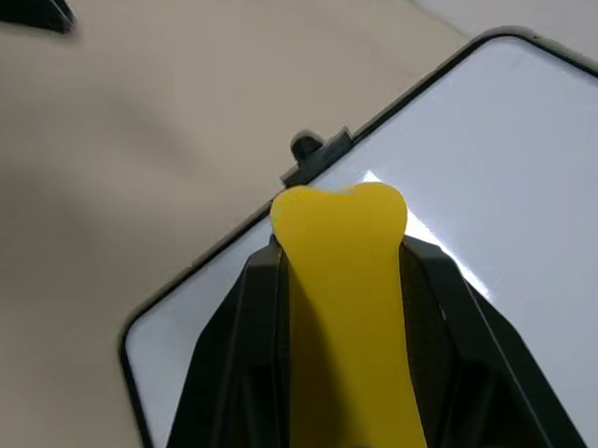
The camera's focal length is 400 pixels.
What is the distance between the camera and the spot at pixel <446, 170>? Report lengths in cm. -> 14.4 cm.
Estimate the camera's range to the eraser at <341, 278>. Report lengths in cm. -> 9.3 cm.
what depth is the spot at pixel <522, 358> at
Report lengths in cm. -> 6.3 cm.
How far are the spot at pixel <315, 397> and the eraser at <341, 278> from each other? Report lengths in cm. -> 2.6 cm.
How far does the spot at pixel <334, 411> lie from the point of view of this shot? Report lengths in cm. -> 8.5 cm.
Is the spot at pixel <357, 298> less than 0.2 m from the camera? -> Yes.
